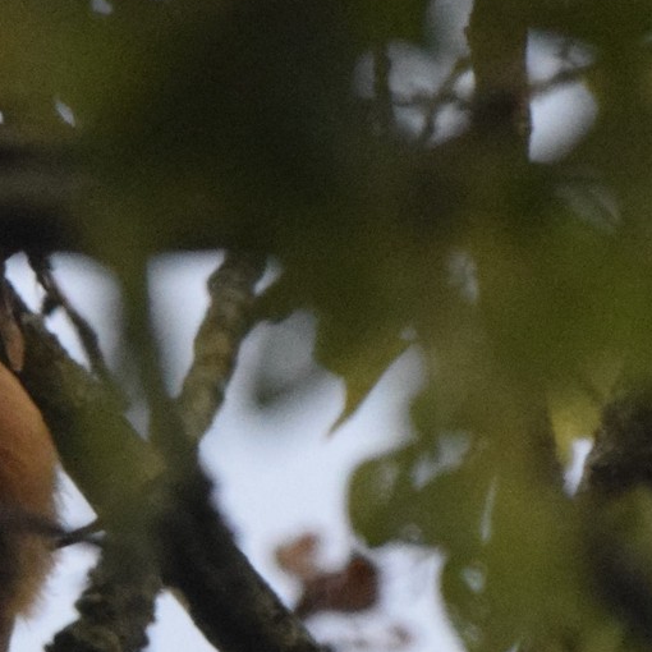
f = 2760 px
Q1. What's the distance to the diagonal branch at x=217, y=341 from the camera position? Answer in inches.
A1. around 25.7 in

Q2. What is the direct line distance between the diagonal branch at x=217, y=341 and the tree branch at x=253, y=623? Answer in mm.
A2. around 68 mm

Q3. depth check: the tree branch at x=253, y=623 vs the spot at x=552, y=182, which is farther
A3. the tree branch at x=253, y=623

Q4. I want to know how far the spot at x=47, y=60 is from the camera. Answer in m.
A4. around 0.358 m

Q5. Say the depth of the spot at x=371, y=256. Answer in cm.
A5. around 35.5 cm

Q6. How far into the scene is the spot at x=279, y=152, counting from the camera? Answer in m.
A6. around 0.352 m

